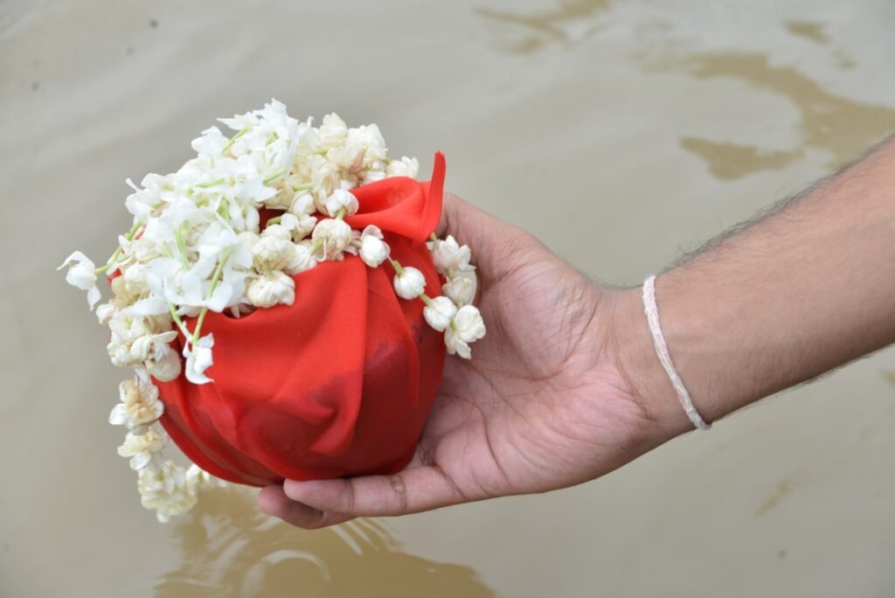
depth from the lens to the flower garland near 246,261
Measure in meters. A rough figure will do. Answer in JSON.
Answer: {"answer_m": 0.52}
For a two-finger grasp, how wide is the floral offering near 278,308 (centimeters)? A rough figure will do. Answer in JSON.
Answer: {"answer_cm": 17}
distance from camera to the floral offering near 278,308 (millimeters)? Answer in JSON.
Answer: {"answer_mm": 537}
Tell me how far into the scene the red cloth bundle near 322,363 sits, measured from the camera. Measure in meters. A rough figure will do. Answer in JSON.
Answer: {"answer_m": 0.54}
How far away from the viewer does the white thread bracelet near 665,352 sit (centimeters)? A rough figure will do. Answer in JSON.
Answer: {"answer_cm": 59}
